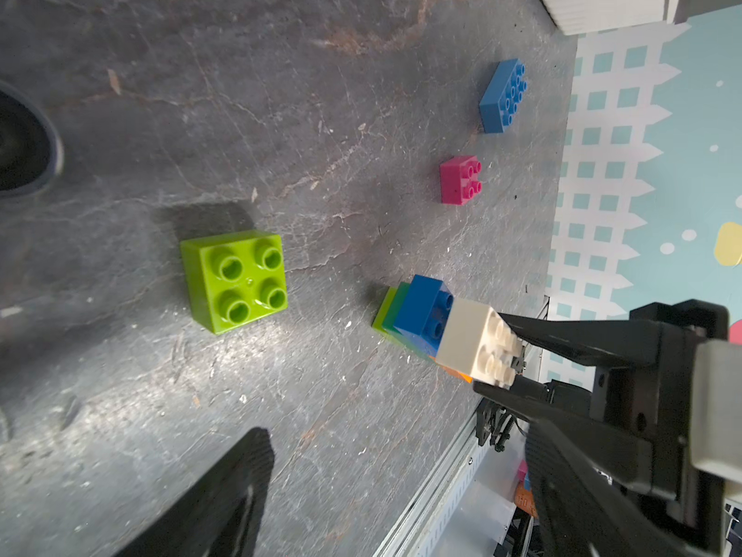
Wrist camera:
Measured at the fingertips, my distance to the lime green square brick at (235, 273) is 8.1cm.
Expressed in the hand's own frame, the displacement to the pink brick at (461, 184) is 5.4cm right, 3.1cm up and 19.7cm forward.
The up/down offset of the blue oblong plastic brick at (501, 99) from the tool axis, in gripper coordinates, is 9.0cm up.
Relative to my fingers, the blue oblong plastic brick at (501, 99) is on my right.
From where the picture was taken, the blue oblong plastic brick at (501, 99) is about 29.1cm away.
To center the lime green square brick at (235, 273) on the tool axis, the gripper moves 6.0cm left and 3.5cm up.
